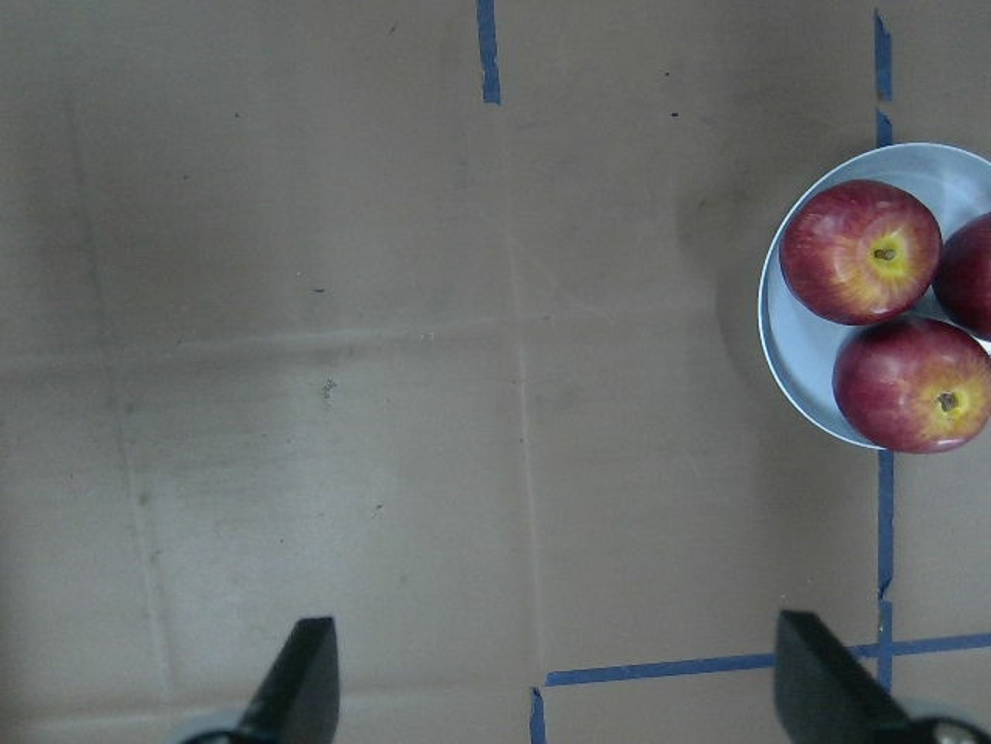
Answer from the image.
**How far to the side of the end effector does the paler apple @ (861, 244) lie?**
right 173 mm

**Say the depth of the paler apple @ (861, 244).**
370 mm

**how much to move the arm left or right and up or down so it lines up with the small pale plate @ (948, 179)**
right 254 mm / up 146 mm

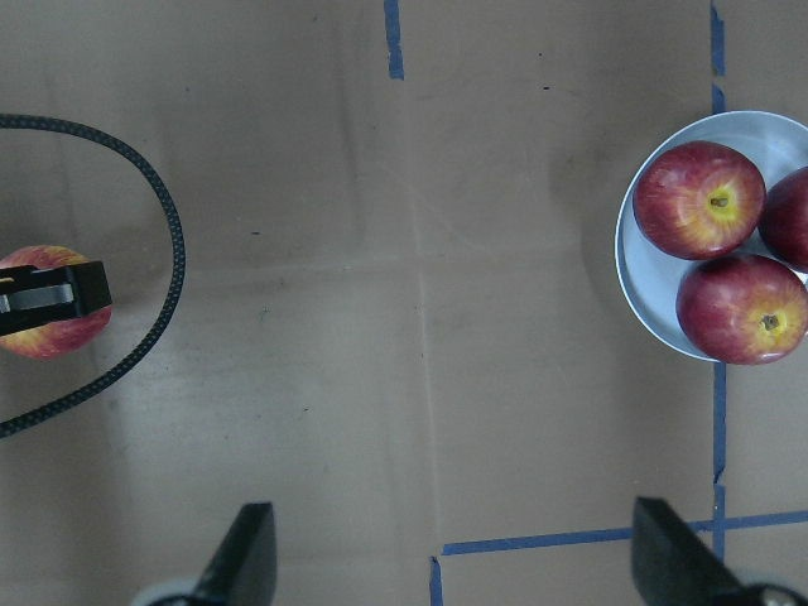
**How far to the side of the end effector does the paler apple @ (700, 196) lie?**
right 171 mm

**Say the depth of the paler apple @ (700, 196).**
368 mm

